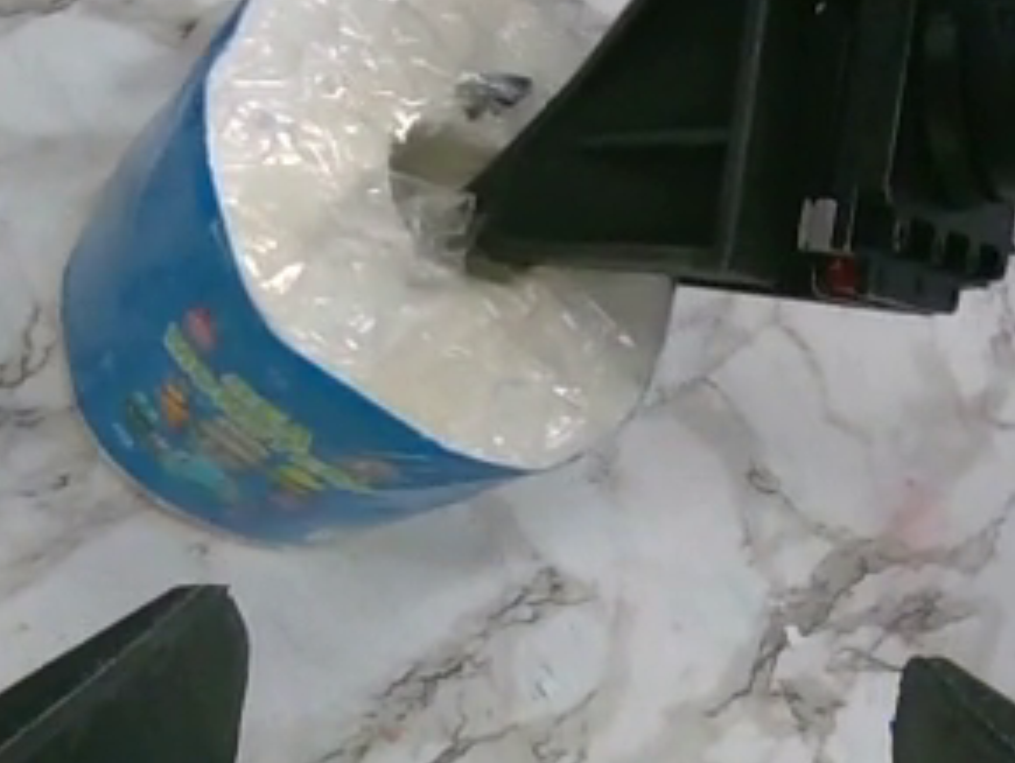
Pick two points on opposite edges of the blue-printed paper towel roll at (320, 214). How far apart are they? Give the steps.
Physical span ≈ 10.4 cm
Opposite edges: (239, 10), (437, 504)
Span in the image = √((437 − 239)² + (504 − 10)²) = 532 px
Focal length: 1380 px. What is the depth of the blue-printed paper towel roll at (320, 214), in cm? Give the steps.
Distance from the camera = focal length × physical span ÷ span in the image = 1380 × 10.4 ÷ 532 = 27.0 cm
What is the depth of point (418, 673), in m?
0.37
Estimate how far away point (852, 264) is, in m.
0.25
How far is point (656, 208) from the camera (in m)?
0.26
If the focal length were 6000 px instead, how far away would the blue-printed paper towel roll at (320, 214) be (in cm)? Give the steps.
Distance from the camera = focal length × physical span ÷ span in the image = 6000 × 10.4 ÷ 532 = 117.3 cm
